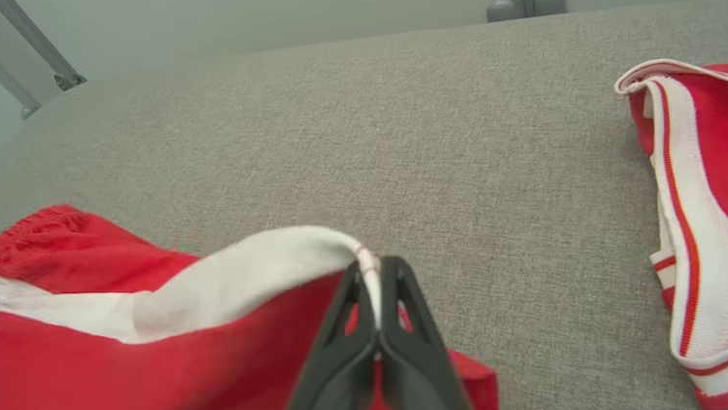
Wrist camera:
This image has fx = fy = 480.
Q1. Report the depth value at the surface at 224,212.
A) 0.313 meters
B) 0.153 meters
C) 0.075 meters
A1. A) 0.313 meters

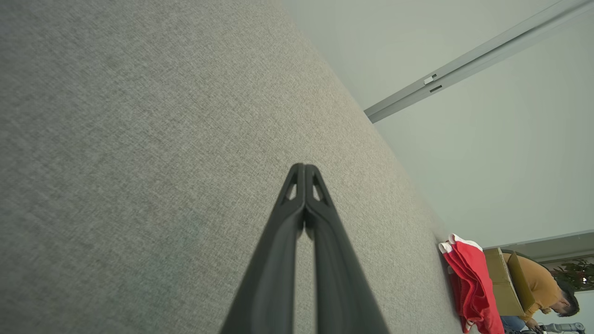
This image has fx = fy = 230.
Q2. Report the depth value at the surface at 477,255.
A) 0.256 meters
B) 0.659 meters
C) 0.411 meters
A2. C) 0.411 meters

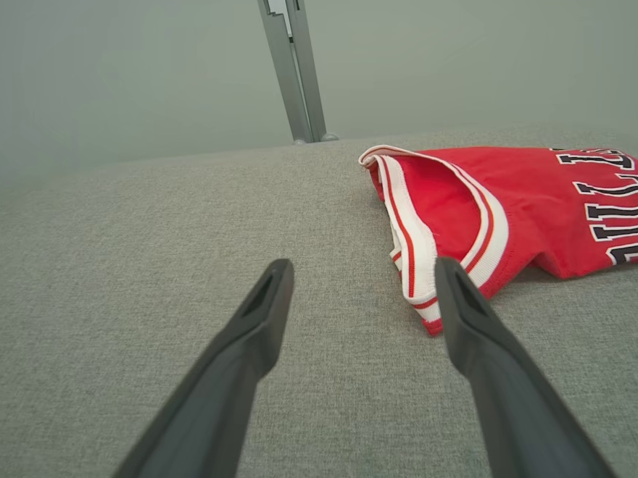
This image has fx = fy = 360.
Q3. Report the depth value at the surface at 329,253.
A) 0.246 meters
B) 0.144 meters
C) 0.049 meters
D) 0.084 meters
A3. A) 0.246 meters

